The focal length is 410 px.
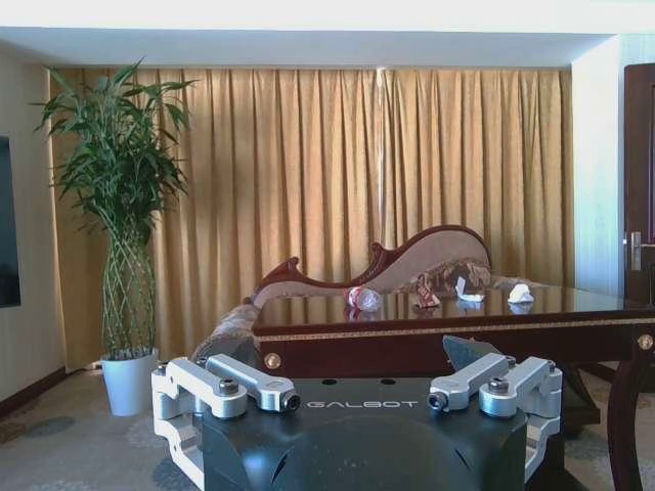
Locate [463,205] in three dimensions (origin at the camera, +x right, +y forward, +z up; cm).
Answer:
(112.2, 338.4, 38.2)

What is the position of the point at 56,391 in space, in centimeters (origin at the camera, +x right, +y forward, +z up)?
(-191.7, 281.0, -99.0)

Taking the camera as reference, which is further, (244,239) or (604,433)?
(244,239)

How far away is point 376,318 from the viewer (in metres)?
1.146

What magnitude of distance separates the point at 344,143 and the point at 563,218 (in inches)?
77.14

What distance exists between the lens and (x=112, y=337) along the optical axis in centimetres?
239.5

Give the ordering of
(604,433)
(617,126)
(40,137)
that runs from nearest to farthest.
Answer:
(604,433)
(617,126)
(40,137)

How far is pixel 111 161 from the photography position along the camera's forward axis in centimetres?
230.3

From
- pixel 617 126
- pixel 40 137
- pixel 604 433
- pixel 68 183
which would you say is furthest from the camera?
pixel 40 137

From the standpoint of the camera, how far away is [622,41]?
252.5 centimetres

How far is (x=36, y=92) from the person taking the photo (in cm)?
293.3

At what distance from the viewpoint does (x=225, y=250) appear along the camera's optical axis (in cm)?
320.3

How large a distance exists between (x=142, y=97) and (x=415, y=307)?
100.07 inches

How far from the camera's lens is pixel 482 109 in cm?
336.3

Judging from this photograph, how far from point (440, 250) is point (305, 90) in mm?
1648

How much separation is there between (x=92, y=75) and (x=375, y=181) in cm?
230.6

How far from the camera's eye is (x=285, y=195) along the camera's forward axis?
10.565ft

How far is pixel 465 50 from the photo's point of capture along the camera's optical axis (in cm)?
276.4

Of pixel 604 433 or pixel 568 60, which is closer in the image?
pixel 604 433

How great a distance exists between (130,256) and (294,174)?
1.363 meters

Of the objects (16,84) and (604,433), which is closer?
(604,433)

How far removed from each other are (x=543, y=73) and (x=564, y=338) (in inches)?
120.81

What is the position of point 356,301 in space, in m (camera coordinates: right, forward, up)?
(0.085, 1.265, -0.159)
